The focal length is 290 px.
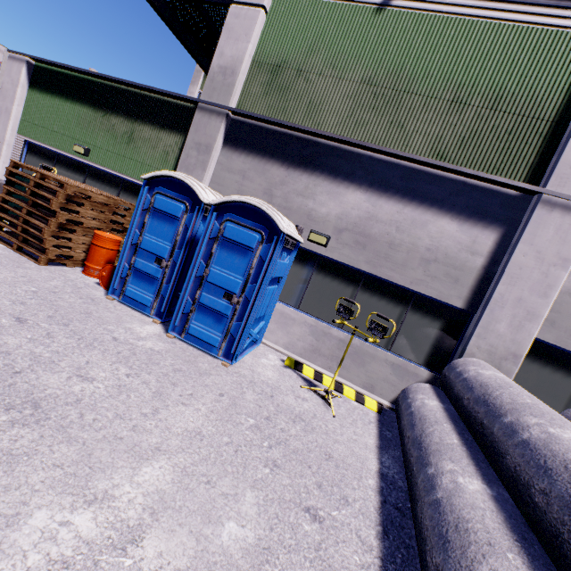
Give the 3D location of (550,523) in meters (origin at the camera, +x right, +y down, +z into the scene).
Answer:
(2.02, 1.81, 2.18)

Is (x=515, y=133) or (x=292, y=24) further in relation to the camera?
(x=292, y=24)

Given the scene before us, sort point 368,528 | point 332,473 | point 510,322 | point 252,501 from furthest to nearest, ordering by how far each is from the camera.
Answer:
point 510,322 → point 332,473 → point 368,528 → point 252,501

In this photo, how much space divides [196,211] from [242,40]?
4.93 metres

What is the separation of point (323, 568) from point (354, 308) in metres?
4.82

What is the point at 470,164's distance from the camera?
5.84m

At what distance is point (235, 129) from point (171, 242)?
3.70 metres

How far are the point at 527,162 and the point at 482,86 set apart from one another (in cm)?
181

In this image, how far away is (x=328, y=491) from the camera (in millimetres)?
3262

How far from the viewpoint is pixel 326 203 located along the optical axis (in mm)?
6715

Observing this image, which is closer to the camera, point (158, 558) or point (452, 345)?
point (158, 558)

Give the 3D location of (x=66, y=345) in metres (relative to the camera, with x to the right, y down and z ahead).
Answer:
(-3.06, 0.84, 3.99)

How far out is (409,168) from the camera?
20.3 feet

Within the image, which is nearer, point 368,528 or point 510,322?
point 368,528

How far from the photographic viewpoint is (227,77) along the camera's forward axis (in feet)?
23.7

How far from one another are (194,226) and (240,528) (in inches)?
186

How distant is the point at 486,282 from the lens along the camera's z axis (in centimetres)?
577

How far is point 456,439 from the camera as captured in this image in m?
3.60

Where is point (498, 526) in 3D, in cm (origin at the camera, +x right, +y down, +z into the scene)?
(172, 195, 231)

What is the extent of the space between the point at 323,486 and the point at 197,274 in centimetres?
386

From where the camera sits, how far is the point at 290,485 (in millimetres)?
3125

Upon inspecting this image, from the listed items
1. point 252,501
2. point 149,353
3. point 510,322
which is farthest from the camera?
point 510,322

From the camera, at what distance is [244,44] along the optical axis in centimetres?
709
